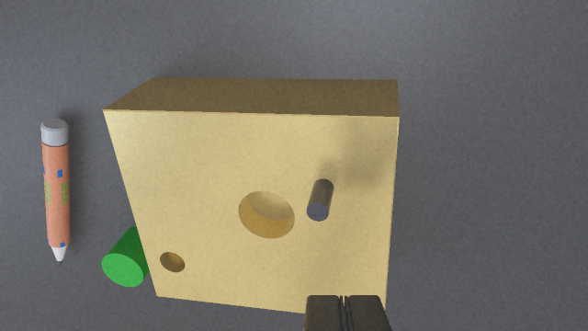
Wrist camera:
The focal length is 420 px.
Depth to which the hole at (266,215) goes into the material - 1.3 centimeters
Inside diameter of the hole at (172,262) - 1.2 centimeters
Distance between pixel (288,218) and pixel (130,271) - 10.3 centimeters
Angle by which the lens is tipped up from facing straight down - 32°
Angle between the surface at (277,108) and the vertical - 0°
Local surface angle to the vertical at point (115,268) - 90°
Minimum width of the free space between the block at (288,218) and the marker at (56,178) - 5.0 centimeters
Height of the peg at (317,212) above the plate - 1.6 centimeters
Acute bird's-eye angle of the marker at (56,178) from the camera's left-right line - 74°
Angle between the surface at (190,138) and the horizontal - 0°
